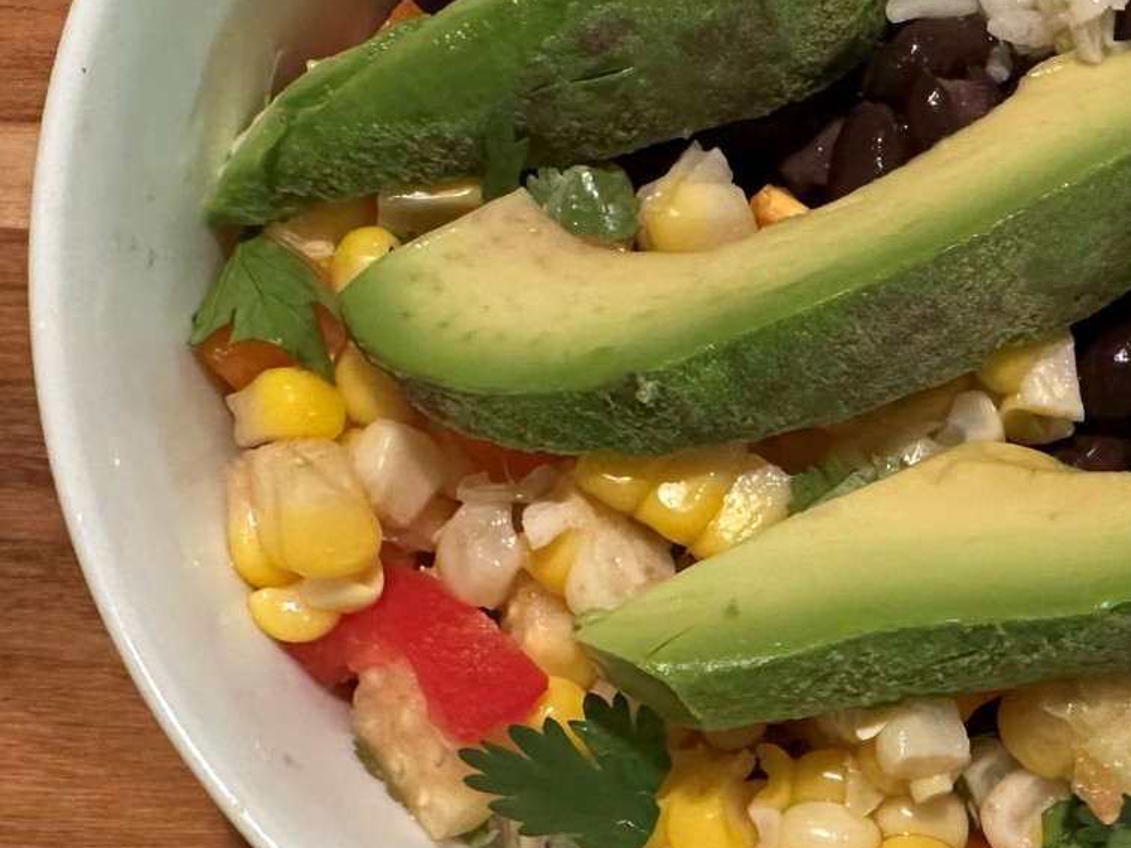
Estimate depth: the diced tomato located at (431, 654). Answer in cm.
It's about 22.3 cm away.

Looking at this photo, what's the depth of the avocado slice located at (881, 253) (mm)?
The camera is 209 mm from the avocado slice located at (881, 253).

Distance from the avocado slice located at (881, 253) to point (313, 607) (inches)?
roughly 2.4 in

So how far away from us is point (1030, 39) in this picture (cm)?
That's 22.9 cm.

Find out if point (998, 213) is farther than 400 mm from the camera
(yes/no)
No.

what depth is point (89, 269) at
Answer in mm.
I'd say 213 mm.

